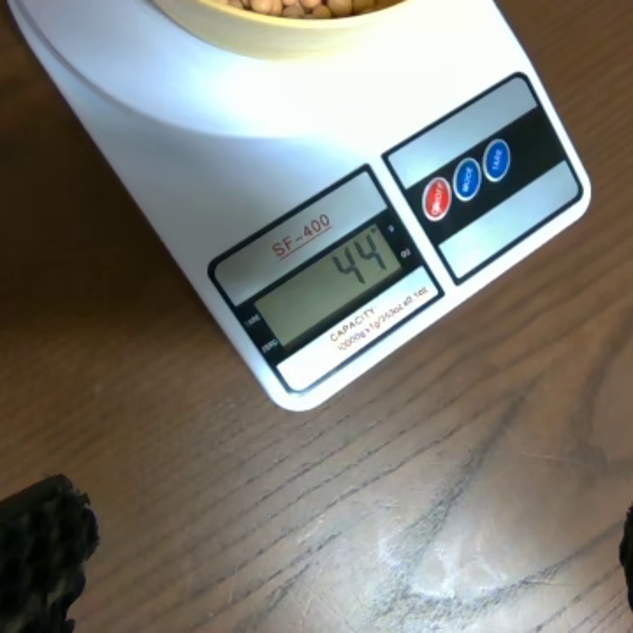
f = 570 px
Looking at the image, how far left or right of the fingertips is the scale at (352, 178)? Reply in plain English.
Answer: 0.3 cm left, approximately.
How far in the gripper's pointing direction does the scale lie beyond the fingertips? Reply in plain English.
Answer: Still 12.7 cm.
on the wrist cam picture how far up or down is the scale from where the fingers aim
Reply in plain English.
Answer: That's 2.8 cm up, gripper frame.
